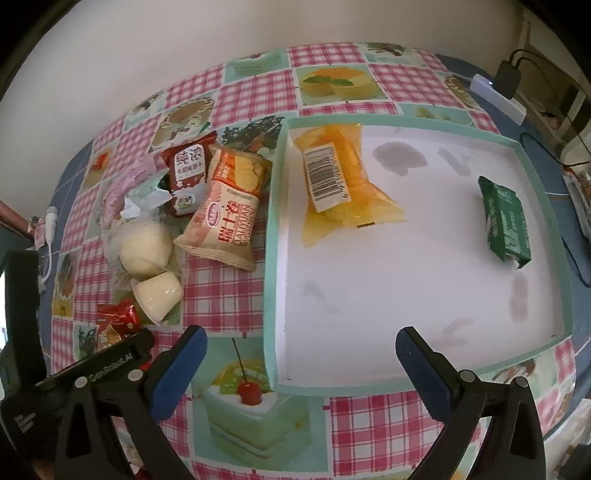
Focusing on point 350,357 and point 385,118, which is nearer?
point 350,357

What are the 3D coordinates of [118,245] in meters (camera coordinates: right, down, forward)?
(-0.170, -0.014, 0.164)

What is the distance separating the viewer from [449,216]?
16.8 centimetres

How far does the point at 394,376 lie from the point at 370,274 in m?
0.080

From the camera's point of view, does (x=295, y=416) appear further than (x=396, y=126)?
No

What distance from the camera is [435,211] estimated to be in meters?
0.171

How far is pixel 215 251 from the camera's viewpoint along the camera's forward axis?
0.168 metres

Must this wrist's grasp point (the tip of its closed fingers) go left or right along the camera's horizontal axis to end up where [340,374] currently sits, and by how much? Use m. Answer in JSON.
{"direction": "right", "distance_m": 0.028}

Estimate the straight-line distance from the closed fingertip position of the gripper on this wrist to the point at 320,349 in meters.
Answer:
0.040

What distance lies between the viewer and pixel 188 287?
0.619 feet

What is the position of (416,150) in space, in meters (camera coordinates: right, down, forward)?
(0.121, -0.114, 0.193)

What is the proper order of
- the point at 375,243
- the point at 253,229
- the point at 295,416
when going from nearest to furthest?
the point at 295,416
the point at 375,243
the point at 253,229

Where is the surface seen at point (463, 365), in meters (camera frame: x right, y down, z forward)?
(0.128, 0.083, 0.130)

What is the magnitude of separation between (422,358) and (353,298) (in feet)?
0.286

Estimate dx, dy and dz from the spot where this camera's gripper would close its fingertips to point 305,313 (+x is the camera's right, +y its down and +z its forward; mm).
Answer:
(3, 3, 34)

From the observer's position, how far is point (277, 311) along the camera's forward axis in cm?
15.8

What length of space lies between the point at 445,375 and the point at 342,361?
94mm

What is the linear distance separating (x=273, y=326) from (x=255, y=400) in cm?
6.7

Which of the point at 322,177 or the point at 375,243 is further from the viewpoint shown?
the point at 375,243

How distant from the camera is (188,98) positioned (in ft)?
0.966

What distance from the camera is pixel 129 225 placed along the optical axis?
170mm

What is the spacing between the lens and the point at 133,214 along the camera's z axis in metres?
0.188

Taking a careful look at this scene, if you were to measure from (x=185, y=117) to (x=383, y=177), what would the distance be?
0.314 m

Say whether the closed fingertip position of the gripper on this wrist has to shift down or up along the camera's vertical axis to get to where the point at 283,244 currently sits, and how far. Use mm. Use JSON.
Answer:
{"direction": "up", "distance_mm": 48}

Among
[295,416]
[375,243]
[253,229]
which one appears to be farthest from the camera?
[253,229]

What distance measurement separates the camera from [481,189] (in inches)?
6.38

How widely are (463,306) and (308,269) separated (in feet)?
0.428
